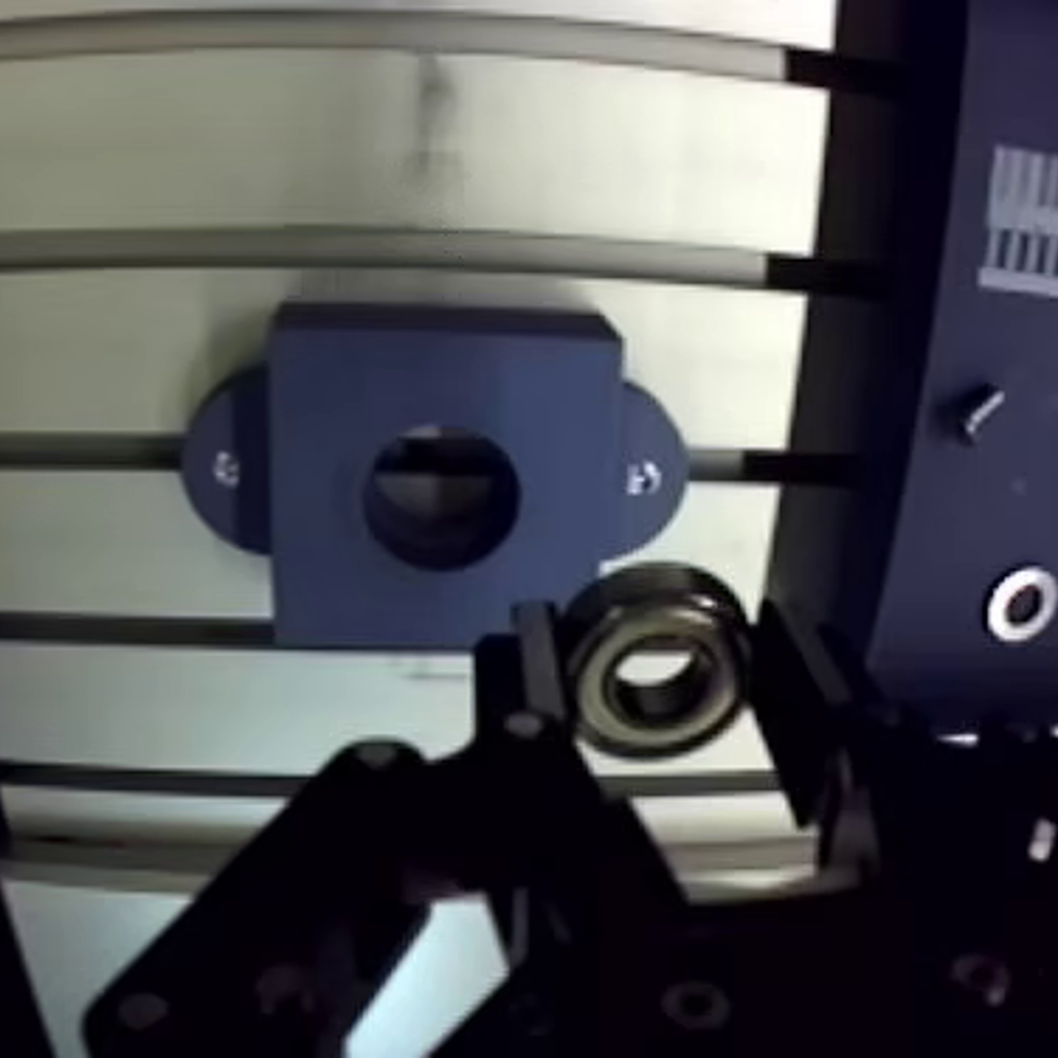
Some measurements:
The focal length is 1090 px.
If the wrist rolled 180 degrees so the camera is upside down, would the housing show up to the left or right of the bright washer near 1022,603?
a: right
b: left
Answer:
a
If someone denied that the bearing is nearer the camera than the bright washer near 1022,603, would they be wrong or right?
a: right
b: wrong
Answer:
b
In standard pixel coordinates, does the housing have a larger x-coordinate than the short screw near 969,412?
a: yes
b: no
Answer:
b
If the arm drove the camera straight at either of the bright washer near 1022,603 or the bearing at the same speed, which would leave more time to stop before impact?
a: the bearing
b: the bright washer
Answer:
b
